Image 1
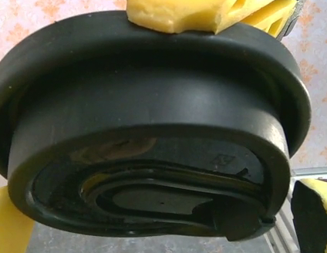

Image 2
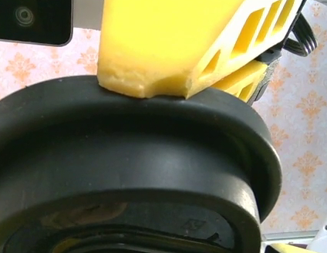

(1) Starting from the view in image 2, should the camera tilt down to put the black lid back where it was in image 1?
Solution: yes
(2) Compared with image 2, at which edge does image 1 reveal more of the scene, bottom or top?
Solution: bottom
